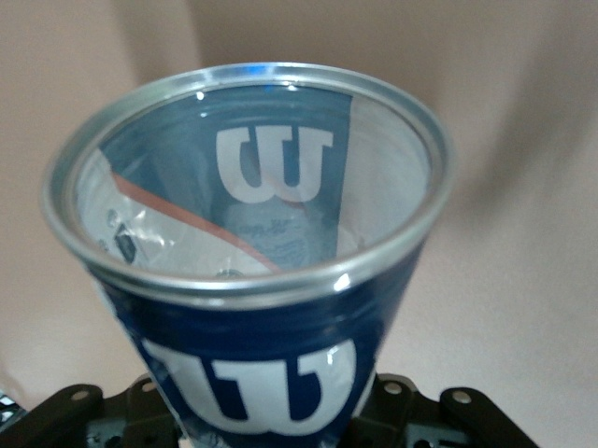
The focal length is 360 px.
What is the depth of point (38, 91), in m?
0.129
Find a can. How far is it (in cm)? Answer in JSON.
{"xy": [248, 207], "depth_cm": 13.4}
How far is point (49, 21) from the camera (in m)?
0.112
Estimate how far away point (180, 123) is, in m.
0.113
